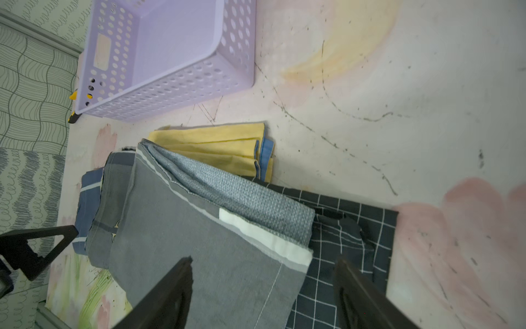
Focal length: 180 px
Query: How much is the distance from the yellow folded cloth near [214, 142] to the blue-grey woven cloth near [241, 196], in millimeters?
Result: 104 millimeters
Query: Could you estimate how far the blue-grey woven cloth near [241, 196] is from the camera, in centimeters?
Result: 17.8 centimeters
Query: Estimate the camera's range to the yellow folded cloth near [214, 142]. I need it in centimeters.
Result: 25.3 centimeters
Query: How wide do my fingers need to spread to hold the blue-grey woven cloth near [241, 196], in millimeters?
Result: 32 millimeters
